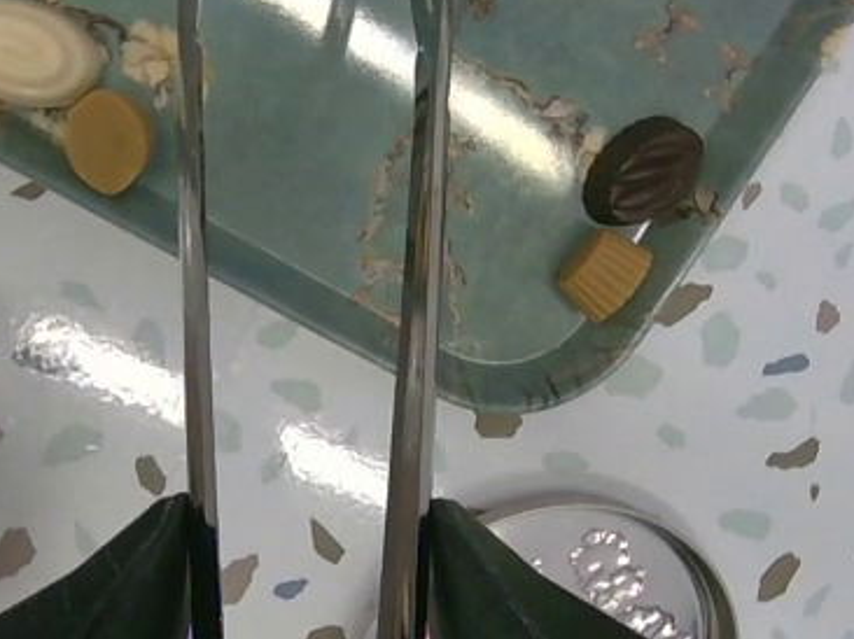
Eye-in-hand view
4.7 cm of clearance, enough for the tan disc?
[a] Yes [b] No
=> a
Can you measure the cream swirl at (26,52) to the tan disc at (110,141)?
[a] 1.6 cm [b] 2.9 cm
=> b
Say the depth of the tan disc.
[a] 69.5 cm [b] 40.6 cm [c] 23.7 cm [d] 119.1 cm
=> c
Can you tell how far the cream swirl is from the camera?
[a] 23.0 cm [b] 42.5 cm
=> a
